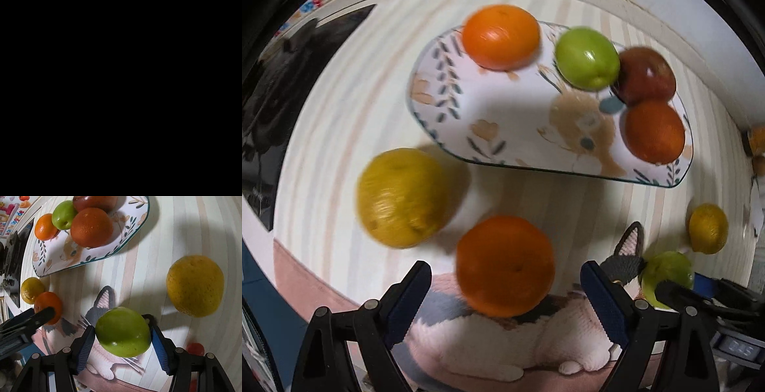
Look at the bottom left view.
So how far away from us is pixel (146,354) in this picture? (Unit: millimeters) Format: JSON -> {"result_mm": 135}
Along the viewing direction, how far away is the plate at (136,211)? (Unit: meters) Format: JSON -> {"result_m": 0.121}
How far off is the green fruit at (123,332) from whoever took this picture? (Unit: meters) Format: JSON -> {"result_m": 0.095}
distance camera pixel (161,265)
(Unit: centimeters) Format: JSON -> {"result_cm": 12.6}
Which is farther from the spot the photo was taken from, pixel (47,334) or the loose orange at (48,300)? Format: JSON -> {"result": "pixel (47,334)"}
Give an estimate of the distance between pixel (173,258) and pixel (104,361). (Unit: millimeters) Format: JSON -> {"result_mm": 183}
